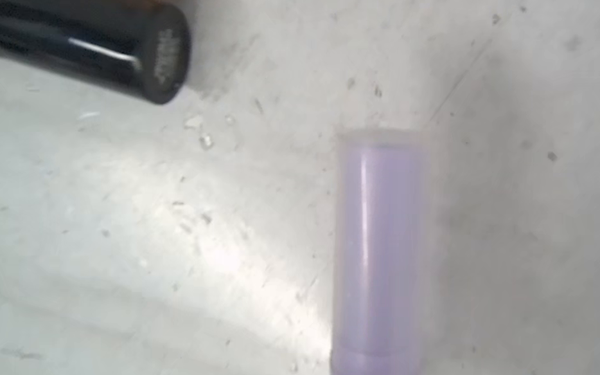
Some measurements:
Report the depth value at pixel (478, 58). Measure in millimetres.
Around 92 mm.
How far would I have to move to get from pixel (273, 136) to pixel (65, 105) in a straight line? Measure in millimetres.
Around 54 mm.
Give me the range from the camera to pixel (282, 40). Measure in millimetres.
Around 103 mm.
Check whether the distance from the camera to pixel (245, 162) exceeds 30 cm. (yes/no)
No.
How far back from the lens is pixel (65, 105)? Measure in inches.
Around 4.8 in.
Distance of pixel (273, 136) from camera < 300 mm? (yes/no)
Yes.
